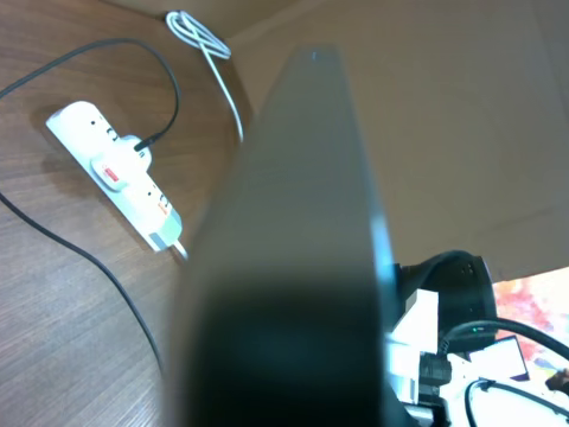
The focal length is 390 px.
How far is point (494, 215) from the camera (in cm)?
86.1
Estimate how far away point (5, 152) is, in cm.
37.5
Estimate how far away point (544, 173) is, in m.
0.820
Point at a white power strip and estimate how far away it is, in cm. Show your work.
Position in the image: (108, 159)
Opposite edges: (70, 105), (179, 232)
Span in pixels = √((179 − 70)² + (232 − 105)²) = 167 px
Physical span ≈ 20.1 cm
Distance from the camera = focal length × physical span / span in pixels = 390 × 20.1 / 167 = 46.9 cm
